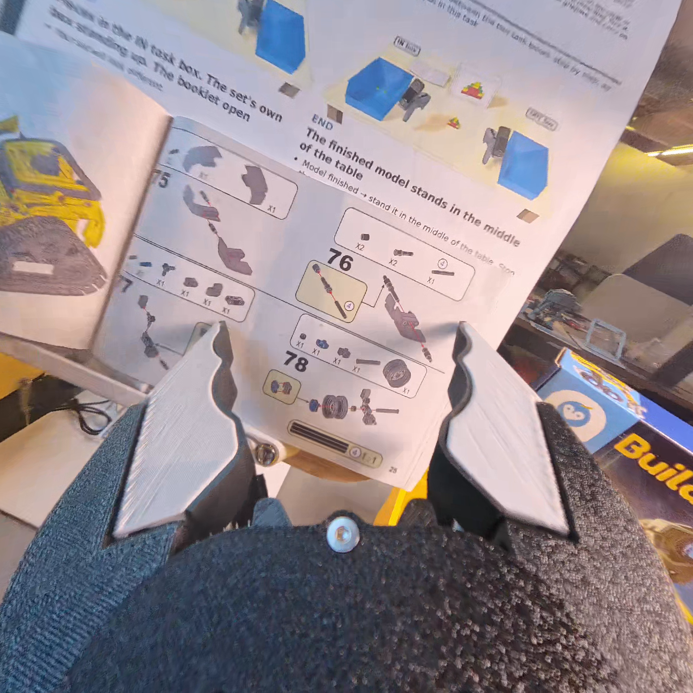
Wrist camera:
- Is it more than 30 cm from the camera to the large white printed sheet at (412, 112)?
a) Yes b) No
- b) No
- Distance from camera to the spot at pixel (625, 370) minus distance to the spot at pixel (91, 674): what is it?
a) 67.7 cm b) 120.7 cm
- b) 120.7 cm
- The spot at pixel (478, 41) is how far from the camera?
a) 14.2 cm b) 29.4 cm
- a) 14.2 cm
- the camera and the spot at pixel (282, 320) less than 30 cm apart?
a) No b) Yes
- b) Yes
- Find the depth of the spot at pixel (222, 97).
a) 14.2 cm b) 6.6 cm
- a) 14.2 cm
